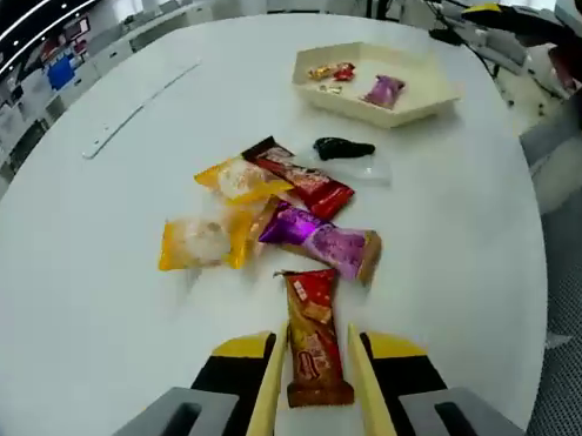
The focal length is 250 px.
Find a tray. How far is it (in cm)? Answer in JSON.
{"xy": [428, 93], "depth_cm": 26.8}
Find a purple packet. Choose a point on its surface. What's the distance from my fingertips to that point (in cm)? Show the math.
Where the fingertips would meet: pixel (309, 323), depth ≈ 12.4 cm
Purple packet: pixel (298, 230), depth ≈ 15.7 cm
Ahead = object depth - fingertip depth = 15.7 - 12.4 = 3.3 cm
Right of the fingertips ≈ -0.8 cm
Down from the fingertips ≈ -4.9 cm
Straight-line distance = √(ahead² + right² + down²) = √(3.3² + (-0.8)² + (-4.9)²) = 6.0 cm
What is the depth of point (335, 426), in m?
0.110
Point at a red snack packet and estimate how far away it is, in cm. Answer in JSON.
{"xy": [323, 195], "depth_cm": 18.0}
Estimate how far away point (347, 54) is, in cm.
31.0
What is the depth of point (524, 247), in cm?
16.0
